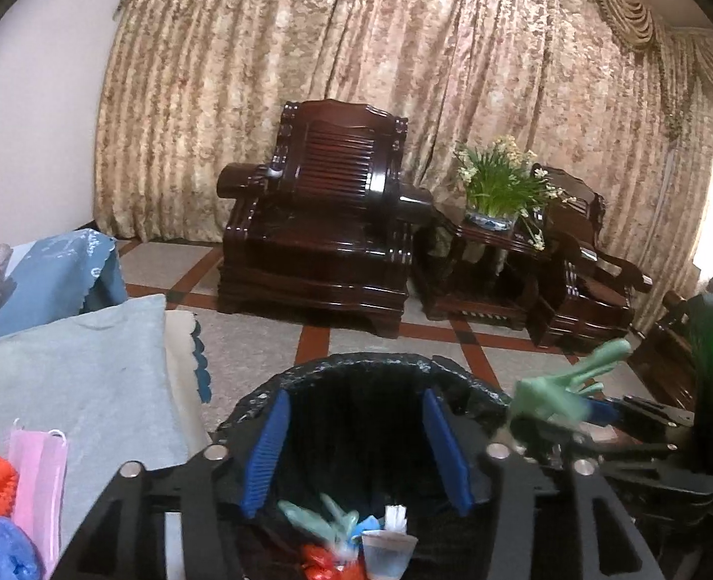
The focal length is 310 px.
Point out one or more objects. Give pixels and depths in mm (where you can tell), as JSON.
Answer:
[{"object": "dark wooden armchair", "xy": [316, 223], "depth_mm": 1410}, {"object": "green rubber glove", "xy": [314, 524]}, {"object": "potted plant", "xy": [501, 193], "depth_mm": 1271}, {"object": "pale blue cloth", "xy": [81, 372]}, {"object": "pink mask", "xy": [37, 478]}, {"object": "paper cup", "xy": [388, 555]}]

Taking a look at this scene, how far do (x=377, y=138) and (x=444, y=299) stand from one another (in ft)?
3.058

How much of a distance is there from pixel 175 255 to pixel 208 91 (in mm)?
1091

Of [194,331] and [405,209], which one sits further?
[405,209]

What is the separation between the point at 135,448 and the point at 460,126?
1.944 m

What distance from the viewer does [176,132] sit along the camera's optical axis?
5.101 feet

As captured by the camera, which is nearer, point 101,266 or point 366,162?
point 101,266

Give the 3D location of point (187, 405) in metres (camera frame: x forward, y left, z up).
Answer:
(0.276, 0.184, -0.122)

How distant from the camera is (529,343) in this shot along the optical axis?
4.707 ft

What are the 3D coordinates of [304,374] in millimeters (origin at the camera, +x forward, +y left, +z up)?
(302, 54, -86)

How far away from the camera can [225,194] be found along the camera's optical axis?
1.060 metres

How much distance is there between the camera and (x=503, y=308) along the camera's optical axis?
4.938 ft

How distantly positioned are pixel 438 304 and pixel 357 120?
3.567ft

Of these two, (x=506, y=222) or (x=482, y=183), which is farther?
(x=506, y=222)

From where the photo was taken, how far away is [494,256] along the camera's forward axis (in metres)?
1.933

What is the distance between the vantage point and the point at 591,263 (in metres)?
1.211

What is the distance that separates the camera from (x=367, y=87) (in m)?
1.505

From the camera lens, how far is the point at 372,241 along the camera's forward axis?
1291 millimetres
